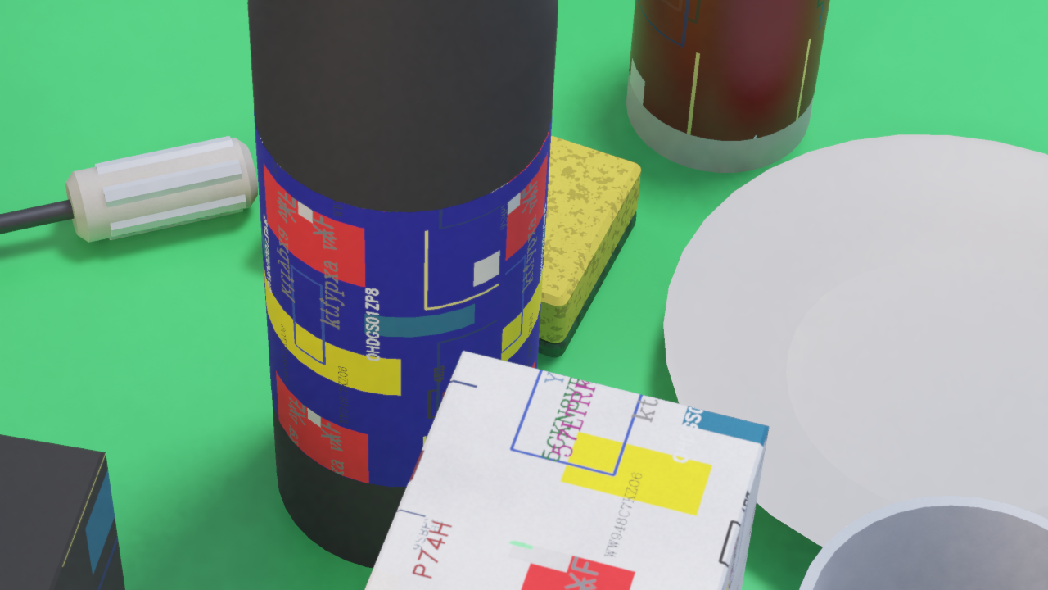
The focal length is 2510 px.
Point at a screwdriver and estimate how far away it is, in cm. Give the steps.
Position in the image: (150, 192)
Edges: (118, 159), (134, 234)
Span in the image = sqrt((134 - 118)^2 + (234 - 159)^2) = 77 px
Actual span: about 2.4 cm
Depth = focal length * actual span / span in the image = 2510 * 2.4 / 77 = 78.2 cm
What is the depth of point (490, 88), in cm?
59.3
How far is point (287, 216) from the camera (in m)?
0.64
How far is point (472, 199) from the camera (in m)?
0.62
